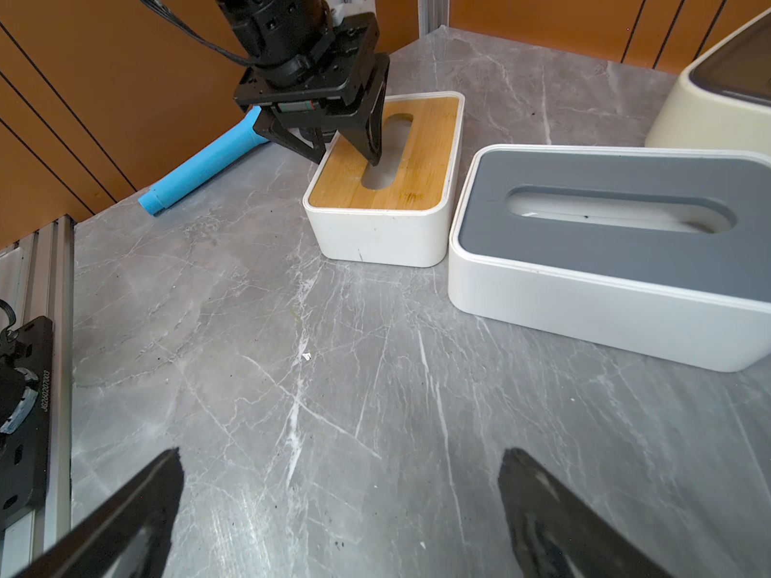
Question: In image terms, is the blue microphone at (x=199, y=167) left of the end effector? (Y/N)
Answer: Y

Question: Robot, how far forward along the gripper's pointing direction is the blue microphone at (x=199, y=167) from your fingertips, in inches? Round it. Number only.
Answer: 16

